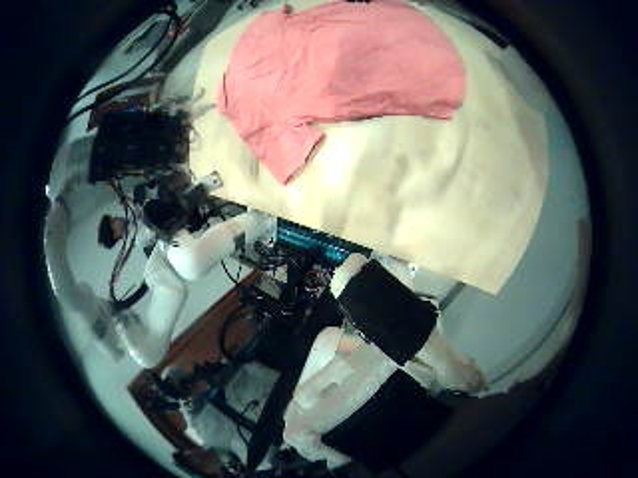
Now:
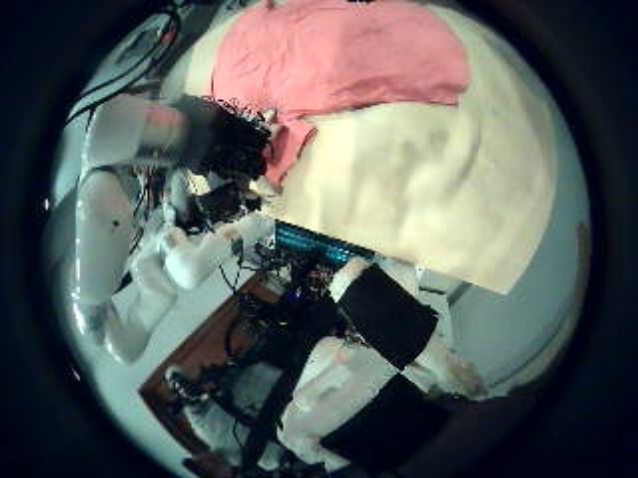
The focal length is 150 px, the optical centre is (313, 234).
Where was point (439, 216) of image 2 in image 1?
[432, 218]
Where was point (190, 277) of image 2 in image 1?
[193, 269]
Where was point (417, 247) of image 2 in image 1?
[413, 247]
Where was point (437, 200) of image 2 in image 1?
[430, 204]
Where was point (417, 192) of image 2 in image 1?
[413, 196]
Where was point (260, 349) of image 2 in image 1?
[253, 349]
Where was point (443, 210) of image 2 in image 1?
[436, 213]
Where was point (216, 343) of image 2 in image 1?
[210, 341]
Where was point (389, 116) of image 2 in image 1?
[391, 127]
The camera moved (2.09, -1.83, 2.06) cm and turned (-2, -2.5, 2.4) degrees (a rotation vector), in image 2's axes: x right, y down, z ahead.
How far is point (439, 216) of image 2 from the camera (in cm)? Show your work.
Same point in image 1: (432, 218)
Lens distortion: too large to triangulate
Depth ≈ 23.0 cm
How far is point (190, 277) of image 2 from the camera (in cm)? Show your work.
Same point in image 1: (193, 269)
Lens distortion: too large to triangulate
Depth ≈ 27.4 cm
